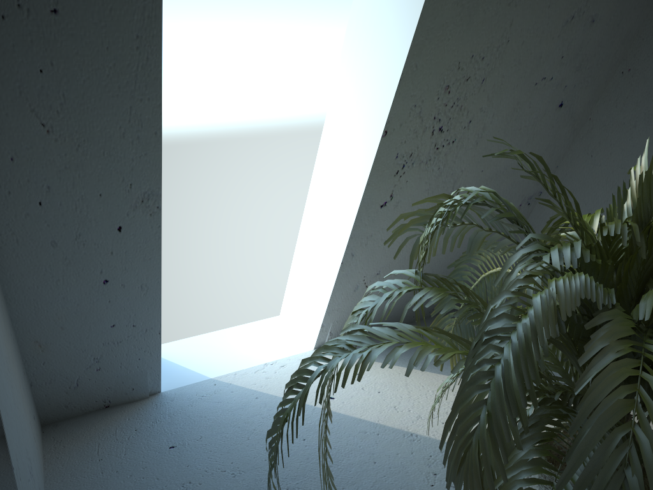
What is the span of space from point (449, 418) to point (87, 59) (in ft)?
3.28

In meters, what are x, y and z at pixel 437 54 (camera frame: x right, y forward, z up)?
(0.31, 1.59, 0.54)

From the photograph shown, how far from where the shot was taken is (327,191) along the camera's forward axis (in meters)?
2.11

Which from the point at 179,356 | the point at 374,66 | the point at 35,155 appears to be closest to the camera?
the point at 35,155

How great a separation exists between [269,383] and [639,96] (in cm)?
169

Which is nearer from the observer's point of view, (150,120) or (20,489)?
(20,489)

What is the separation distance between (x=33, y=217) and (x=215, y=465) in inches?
33.8

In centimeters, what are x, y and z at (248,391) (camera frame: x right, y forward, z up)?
(-29, 213, -55)

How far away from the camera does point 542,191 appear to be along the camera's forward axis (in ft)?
7.82

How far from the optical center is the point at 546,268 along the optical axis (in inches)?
33.7

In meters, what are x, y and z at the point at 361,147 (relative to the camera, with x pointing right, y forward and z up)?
(0.11, 1.84, 0.32)

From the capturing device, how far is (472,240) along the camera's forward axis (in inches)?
48.2

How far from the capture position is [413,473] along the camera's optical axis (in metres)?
1.53

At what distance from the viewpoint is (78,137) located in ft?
4.25

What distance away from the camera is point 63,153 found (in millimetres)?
1306

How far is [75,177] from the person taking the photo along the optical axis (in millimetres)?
1365

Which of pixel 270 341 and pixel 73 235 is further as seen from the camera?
pixel 270 341

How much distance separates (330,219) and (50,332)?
101cm

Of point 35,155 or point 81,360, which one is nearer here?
point 35,155

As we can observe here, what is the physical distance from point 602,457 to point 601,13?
1.55 metres

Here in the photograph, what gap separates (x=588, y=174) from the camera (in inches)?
85.9

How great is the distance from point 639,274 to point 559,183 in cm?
21

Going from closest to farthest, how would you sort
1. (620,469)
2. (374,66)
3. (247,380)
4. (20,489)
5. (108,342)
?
(620,469) → (20,489) → (374,66) → (108,342) → (247,380)
